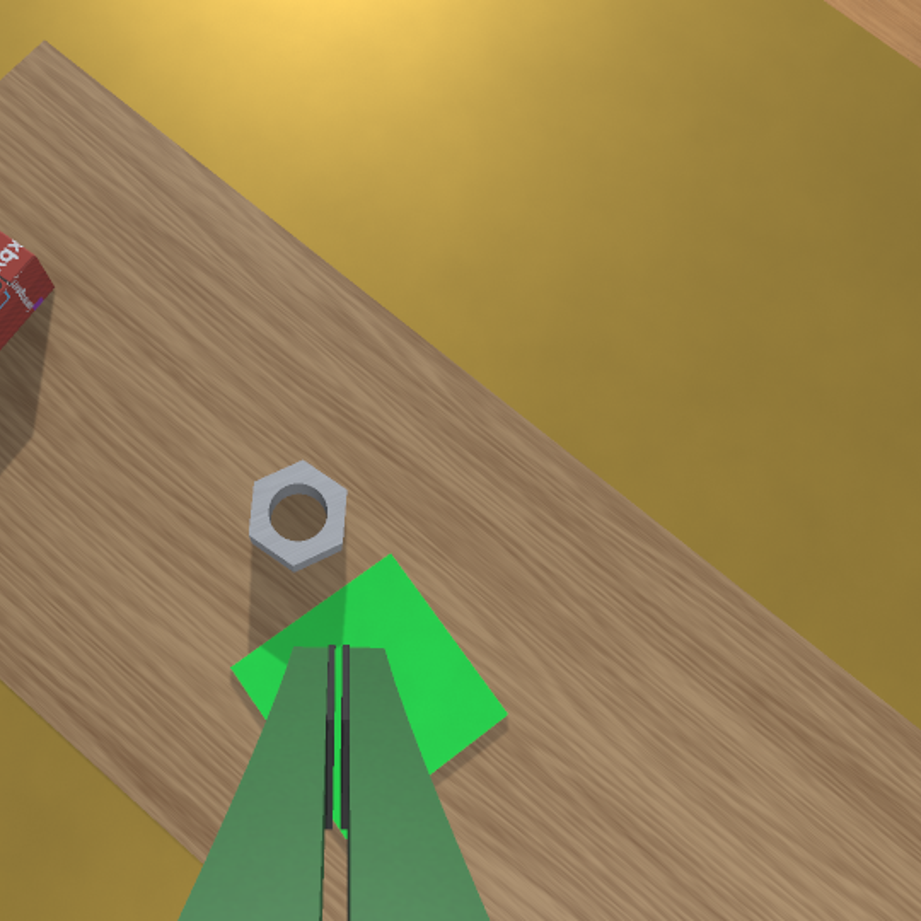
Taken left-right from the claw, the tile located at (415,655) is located 0.029 meters right.
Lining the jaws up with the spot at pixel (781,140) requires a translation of 0.213 meters right and 0.030 meters up.
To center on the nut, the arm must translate left.
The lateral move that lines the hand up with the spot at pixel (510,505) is 0.072 meters right.
